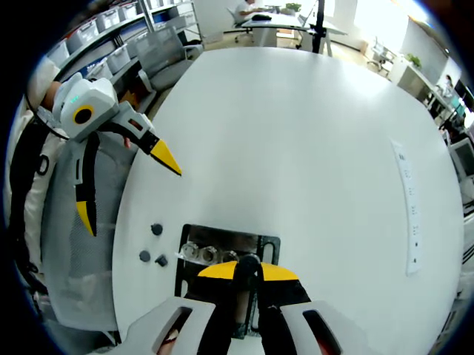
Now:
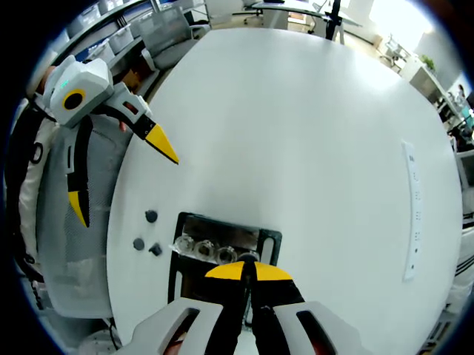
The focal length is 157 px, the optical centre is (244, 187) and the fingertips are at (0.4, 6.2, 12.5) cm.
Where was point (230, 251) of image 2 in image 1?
[233, 255]
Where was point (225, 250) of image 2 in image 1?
[228, 254]
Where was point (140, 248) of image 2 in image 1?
[146, 260]
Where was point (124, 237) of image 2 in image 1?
[130, 250]
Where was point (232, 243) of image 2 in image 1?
[234, 247]
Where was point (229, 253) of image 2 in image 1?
[231, 257]
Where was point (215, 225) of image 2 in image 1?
[217, 232]
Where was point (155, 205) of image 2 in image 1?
[159, 218]
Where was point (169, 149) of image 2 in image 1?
[172, 161]
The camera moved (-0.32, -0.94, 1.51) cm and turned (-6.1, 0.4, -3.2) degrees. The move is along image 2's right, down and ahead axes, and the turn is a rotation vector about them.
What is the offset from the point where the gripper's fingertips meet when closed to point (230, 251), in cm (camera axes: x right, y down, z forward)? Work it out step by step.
Match in image 1: (233, 255)
Lens distortion: small
With the camera's turn undone = (233, 255) rotated by (6.1, -0.4, 3.2) degrees = (229, 235)
Disparity in y = 235 - 251 = -16 px
Pixels from centre = 235 - 187 = 48 px
Depth = (focal length * move down - pixels from centre * move ahead) / disparity = (157 * (-0.94) - 48 * 1.51) / (-16) = (-147.58 - 72.48) / (-16) = -220.06 / (-16) = 13.8 cm
Right of the camera ~ -1.3 cm
Down from the camera ~ 6.0 cm
Offset = (right, down, depth) - fingertips = (-1.3, 6.0, 13.8) - (0.4, 6.2, 12.5) = (-1.7, -0.2, 1.3) cm
Between the fingers? maybe
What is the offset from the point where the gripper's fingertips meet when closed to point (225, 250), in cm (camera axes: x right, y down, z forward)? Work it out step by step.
Match in image 1: (228, 254)
Lens distortion: small
With the camera's turn undone = (228, 254) rotated by (6.1, -0.4, 3.2) degrees = (224, 234)
Disparity in y = 234 - 250 = -16 px
Pixels from centre = 234 - 187 = 47 px
Depth = (focal length * move down - pixels from centre * move ahead) / disparity = (157 * (-0.94) - 47 * 1.51) / (-16) = (-147.58 - 70.97) / (-16) = -218.55 / (-16) = 13.7 cm
Right of the camera ~ -1.8 cm
Down from the camera ~ 5.8 cm
Offset = (right, down, depth) - fingertips = (-1.8, 5.8, 13.7) - (0.4, 6.2, 12.5) = (-2.2, -0.4, 1.2) cm
Between the fingers? maybe
